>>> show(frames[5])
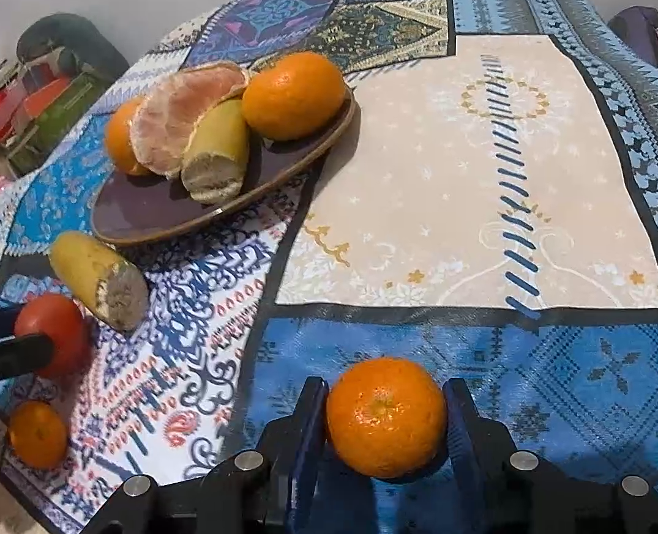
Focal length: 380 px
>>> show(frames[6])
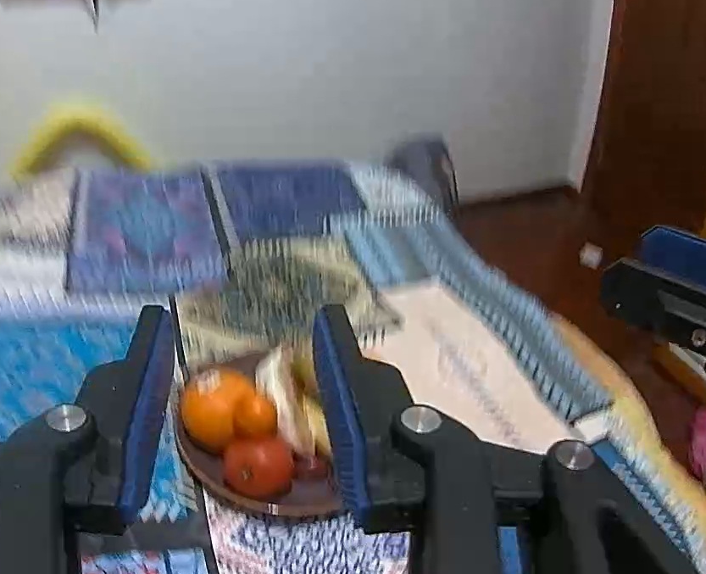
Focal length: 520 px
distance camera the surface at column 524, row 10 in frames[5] 11.4 in
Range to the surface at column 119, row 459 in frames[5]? 5.2 in
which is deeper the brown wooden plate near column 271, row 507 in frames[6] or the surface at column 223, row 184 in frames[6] the surface at column 223, row 184 in frames[6]
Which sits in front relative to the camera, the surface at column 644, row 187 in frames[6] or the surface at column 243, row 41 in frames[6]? the surface at column 243, row 41 in frames[6]
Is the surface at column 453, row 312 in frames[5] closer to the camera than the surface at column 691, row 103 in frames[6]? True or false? true
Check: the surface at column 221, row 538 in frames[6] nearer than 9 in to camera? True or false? false
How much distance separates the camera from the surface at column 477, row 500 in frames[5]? 2.5 in
